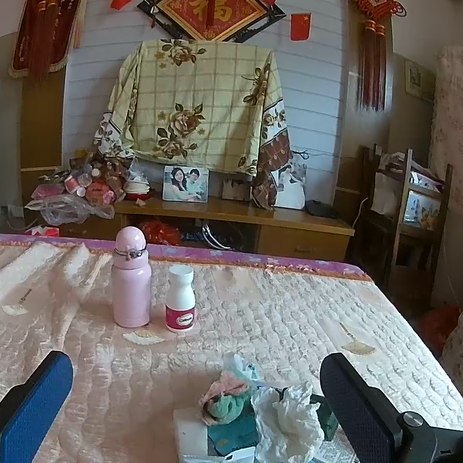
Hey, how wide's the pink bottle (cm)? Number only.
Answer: 6.5
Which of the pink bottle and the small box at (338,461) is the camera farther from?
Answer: pink bottle
